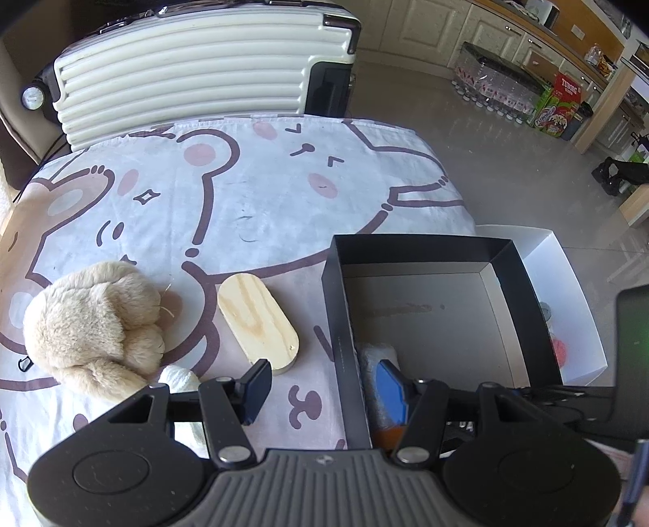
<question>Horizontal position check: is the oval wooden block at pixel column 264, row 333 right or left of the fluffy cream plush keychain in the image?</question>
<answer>right</answer>
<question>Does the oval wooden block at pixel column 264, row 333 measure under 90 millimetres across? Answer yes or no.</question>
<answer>Yes.</answer>
